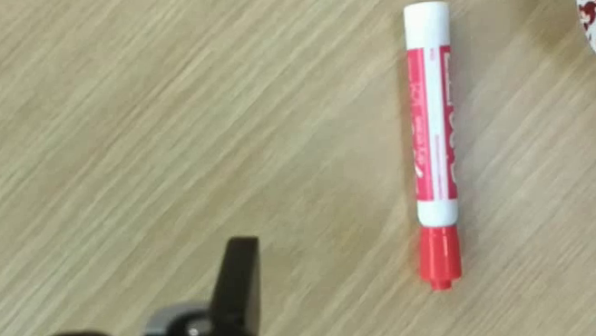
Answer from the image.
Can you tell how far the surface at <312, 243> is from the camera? Roughly 29.8 cm.
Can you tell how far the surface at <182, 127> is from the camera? Roughly 29.3 cm.
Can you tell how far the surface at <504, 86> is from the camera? Roughly 29.7 cm.
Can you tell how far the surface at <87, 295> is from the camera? Roughly 29.5 cm.
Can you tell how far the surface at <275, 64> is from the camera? Roughly 29.3 cm.
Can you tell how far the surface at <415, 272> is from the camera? Roughly 30.0 cm.
